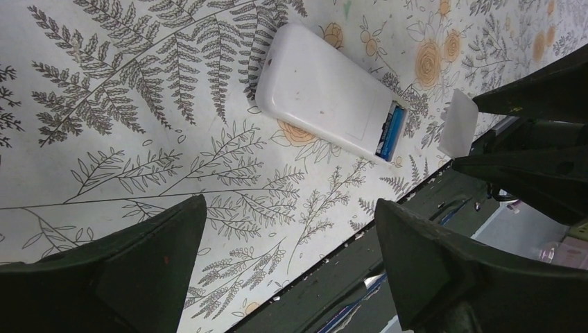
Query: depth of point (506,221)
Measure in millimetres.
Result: 446 mm
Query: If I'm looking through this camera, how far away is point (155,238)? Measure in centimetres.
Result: 9.6 cm
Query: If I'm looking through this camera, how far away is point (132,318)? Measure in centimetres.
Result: 8.3 cm
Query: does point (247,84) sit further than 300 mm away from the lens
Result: No
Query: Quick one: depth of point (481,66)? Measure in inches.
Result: 12.8 in
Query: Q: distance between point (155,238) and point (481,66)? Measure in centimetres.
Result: 36.5 cm
